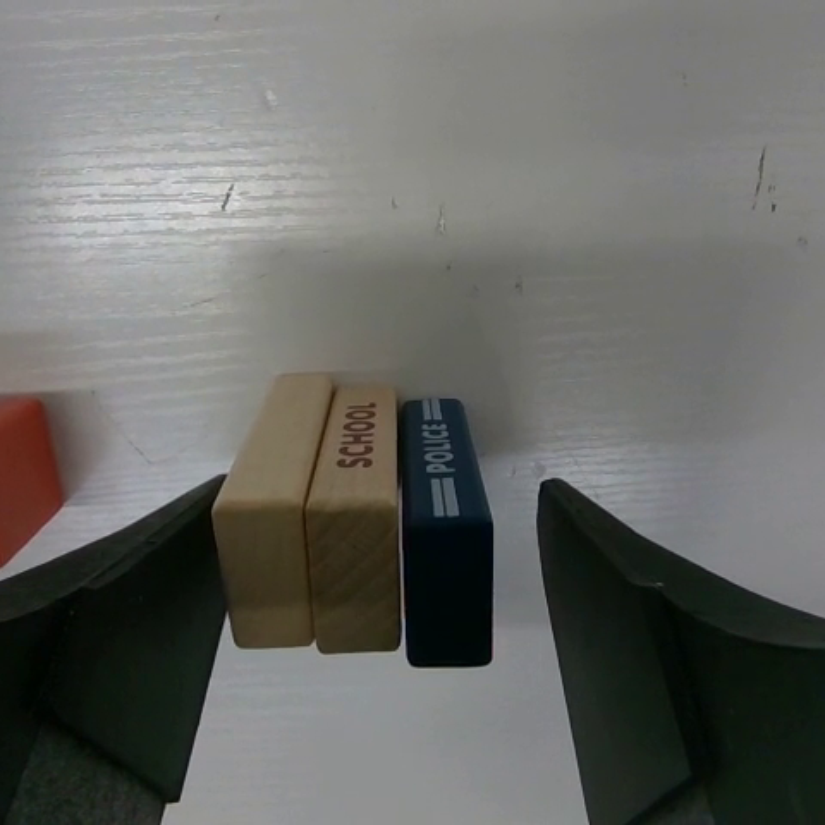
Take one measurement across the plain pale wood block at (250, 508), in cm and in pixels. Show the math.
Physical size ≈ 1.4 cm
Endpoints: (214, 505), (303, 513)
Size in the image = √((303 - 214)² + (513 - 505)²) = 89 px
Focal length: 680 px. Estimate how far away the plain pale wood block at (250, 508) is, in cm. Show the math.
Distance = focal length · physical size / size in the image = 680 · 1.4 / 89 = 10.7 cm
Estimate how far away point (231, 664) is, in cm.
18.8
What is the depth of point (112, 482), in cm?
16.8
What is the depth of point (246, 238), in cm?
14.8
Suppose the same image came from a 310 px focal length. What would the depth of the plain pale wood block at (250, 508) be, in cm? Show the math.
Distance = focal length · physical size / size in the image = 310 · 1.4 / 89 = 4.9 cm
